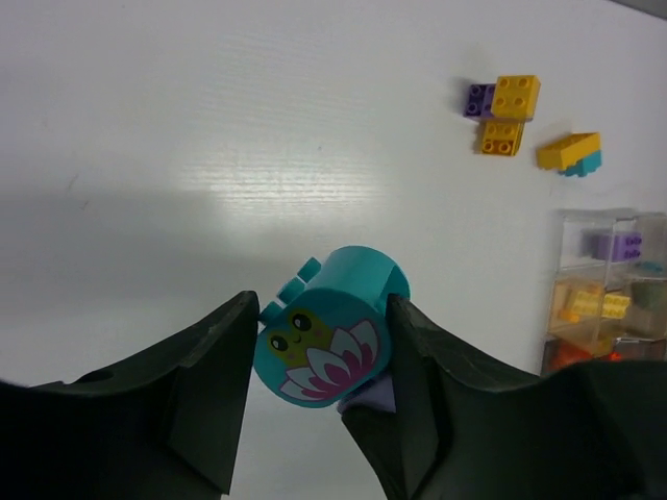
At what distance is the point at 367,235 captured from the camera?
37.2 cm

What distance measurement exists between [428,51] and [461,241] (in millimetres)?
184

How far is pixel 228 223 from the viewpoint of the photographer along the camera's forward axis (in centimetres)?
31.7

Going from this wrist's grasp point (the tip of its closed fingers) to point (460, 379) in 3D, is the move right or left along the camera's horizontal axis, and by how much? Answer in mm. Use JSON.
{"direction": "right", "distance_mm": 27}

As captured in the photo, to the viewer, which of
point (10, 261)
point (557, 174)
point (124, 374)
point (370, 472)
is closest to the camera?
point (124, 374)

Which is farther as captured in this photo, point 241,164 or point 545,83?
point 545,83

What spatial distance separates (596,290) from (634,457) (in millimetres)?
534

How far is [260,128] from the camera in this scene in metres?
0.31

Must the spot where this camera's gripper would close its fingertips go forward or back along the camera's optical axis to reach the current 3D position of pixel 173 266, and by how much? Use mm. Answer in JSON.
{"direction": "forward", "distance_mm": 155}

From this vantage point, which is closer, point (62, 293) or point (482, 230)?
point (62, 293)

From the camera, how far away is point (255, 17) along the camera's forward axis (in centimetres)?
29.7

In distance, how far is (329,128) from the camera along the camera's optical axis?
0.34 meters

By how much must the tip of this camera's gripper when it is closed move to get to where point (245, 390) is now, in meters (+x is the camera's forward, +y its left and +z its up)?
(-0.016, 0.024, -0.028)

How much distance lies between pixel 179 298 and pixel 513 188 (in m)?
0.35

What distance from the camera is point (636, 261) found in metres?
0.51

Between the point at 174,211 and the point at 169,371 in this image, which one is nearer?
the point at 169,371

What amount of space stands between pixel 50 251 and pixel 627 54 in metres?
0.63

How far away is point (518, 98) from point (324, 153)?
0.559 ft

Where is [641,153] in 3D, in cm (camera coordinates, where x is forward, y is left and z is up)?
(52.9, -40.1, 13.4)

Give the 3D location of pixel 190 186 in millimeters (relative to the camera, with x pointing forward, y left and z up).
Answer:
(299, 108, 51)

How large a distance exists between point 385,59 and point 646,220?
436 millimetres

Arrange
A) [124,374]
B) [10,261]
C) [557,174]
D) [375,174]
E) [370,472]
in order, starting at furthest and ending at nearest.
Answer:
[557,174] > [370,472] > [375,174] > [10,261] > [124,374]

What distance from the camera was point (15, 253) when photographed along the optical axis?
261 mm

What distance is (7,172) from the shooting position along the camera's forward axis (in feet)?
0.83

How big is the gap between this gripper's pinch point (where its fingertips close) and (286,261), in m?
0.20

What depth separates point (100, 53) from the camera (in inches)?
10.26

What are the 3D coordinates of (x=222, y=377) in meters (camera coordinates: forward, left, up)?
(0.107, 0.030, -0.032)
